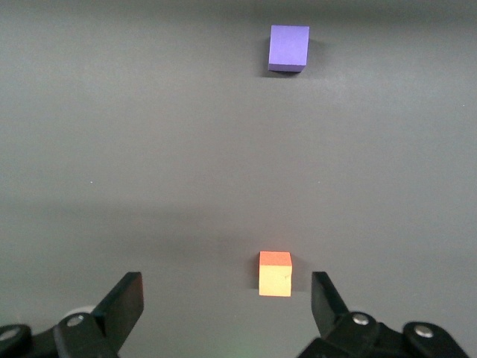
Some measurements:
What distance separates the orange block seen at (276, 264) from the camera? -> Depth: 547 mm.
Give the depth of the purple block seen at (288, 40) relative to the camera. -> The camera is 467 mm from the purple block seen at (288, 40).
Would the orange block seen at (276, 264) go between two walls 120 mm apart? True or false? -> true
